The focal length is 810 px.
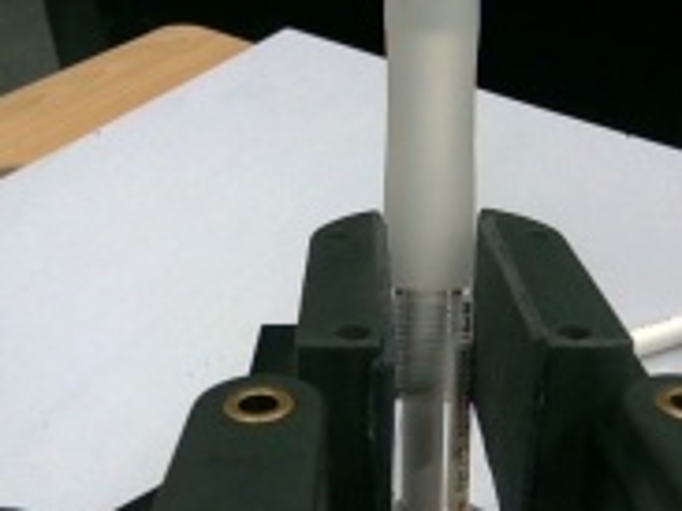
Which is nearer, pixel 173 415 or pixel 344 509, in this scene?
pixel 344 509

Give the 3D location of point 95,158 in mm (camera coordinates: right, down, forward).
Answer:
(-129, -50, 435)

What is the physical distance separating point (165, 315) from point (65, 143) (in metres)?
0.185

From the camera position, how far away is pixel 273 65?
0.556 m

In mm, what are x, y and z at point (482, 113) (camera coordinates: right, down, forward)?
(91, -90, 524)

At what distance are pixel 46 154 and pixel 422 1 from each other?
0.371 metres

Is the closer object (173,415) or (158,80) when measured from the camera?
(173,415)

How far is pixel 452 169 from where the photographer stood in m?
0.100

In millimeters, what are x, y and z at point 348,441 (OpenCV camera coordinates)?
(1, 19, 81)

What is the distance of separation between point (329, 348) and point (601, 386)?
1.07 inches

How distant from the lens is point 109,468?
273mm

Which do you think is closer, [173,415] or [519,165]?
[173,415]

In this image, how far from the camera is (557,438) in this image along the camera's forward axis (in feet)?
0.261

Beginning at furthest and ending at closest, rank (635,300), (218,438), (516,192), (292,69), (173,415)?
(292,69) > (516,192) > (635,300) > (173,415) > (218,438)

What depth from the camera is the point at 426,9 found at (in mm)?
100

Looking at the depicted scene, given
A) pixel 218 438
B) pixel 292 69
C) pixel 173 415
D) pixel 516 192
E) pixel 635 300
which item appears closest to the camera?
pixel 218 438

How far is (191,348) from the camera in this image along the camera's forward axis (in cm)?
32.4

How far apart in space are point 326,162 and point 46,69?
1765 mm

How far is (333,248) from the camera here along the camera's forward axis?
10.1 centimetres

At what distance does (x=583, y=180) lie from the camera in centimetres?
46.4

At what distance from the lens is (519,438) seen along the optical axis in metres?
0.083

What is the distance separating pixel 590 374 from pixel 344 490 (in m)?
0.027

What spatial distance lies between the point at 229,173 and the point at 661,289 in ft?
0.747
